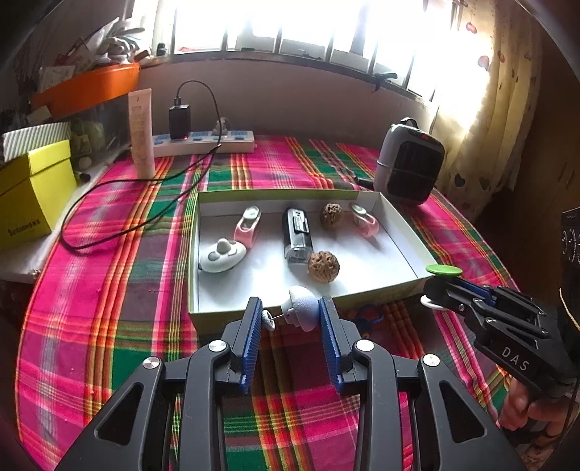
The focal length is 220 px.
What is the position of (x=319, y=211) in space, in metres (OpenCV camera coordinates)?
(0.039, -0.045, 0.286)

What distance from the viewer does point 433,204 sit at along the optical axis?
0.40 metres

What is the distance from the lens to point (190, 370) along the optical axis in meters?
0.06

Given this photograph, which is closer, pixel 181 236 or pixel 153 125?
pixel 181 236

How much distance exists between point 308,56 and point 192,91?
1.033 ft

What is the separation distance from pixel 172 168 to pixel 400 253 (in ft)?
1.23

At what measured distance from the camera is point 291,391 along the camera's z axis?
136mm

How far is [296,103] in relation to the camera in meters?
0.51

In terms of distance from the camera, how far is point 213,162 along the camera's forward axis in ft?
1.17

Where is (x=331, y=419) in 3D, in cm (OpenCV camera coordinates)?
(3.0, 12.3, 12.3)

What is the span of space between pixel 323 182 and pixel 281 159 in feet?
0.35

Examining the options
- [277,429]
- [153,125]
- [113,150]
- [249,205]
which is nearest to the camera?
[277,429]

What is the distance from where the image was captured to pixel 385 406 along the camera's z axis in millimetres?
46

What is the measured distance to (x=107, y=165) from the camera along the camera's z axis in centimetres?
32.8

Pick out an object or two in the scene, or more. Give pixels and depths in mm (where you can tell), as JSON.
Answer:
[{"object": "yellow box", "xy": [29, 196]}, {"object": "white holder", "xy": [221, 255], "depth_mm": 183}, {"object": "cream tube", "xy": [141, 134], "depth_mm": 244}, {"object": "black cable", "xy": [120, 203]}, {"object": "power strip", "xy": [203, 143], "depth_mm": 365}, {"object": "open white box", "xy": [398, 225], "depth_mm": 261}]

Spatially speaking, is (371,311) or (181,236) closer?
(371,311)

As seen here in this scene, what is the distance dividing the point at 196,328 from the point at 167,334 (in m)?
0.03

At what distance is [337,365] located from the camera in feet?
0.23
